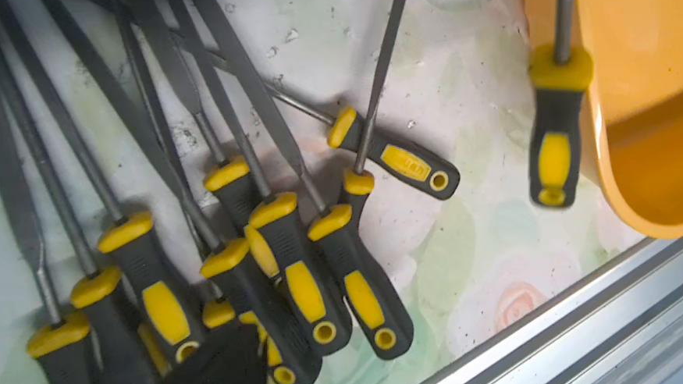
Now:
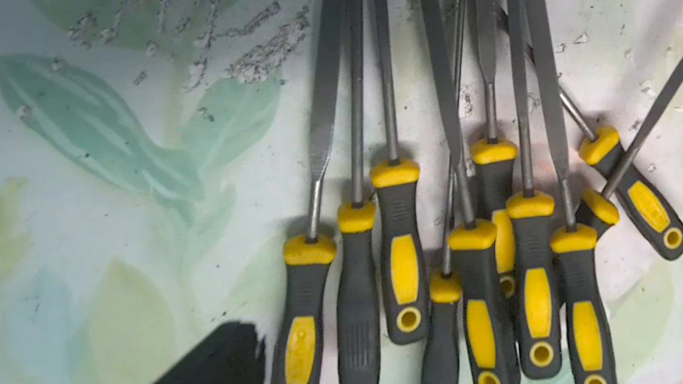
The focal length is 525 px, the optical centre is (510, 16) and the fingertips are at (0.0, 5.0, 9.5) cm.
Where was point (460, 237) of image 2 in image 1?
[210, 264]
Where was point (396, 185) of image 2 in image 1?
[126, 243]
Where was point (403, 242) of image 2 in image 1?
[156, 289]
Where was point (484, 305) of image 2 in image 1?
[253, 314]
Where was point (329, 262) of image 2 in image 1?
[85, 337]
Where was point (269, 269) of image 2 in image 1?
[28, 365]
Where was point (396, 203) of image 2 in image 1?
[134, 258]
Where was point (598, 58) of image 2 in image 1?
[317, 48]
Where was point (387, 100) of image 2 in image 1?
[88, 167]
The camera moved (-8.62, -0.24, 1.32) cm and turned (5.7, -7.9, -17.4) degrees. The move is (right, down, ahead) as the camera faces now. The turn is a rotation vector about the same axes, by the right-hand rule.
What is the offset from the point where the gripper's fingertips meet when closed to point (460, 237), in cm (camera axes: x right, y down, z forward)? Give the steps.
Match in image 1: (210, 264)
Lens distortion: small
Corrected for the turn = (210, 264) rotated by (-5.7, 7.9, 17.4) degrees = (224, 219)
Disparity in x = 224 - 460 = -236 px
Pixels from centre = 224 - 510 = -286 px
Depth = (focal length * move right - pixels from centre * move ahead) / disparity = (525 * (-8.62) - (-286) * 1.32) / (-236) = (-4525.5 - (-377.52)) / (-236) = -4147.98 / (-236) = 17.6 cm
Right of the camera ≈ -1.7 cm
Down from the camera ≈ 6.9 cm
Offset = (right, down, depth) - fingertips = (-1.7, 6.9, 17.6) - (0.0, 5.0, 9.5) = (-1.7, 1.9, 8.1) cm
Would closing now pinch that exact spot? no
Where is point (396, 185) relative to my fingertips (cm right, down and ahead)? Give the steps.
Match in image 1: (126, 243)
Lens distortion: small
Corrected for the turn = (126, 243) rotated by (-5.7, 7.9, 17.4) degrees = (163, 172)
Disparity in x = 163 - 396 = -233 px
Pixels from centre = 163 - 510 = -347 px
Depth = (focal length * move right - pixels from centre * move ahead) / disparity = (525 * (-8.62) - (-347) * 1.32) / (-233) = (-4525.5 - (-458.04)) / (-233) = -4067.46 / (-233) = 17.5 cm
Right of the camera ≈ -3.8 cm
Down from the camera ≈ 5.2 cm
Offset = (right, down, depth) - fingertips = (-3.8, 5.2, 17.5) - (0.0, 5.0, 9.5) = (-3.8, 0.2, 8.0) cm
Would closing now pinch that exact spot? no
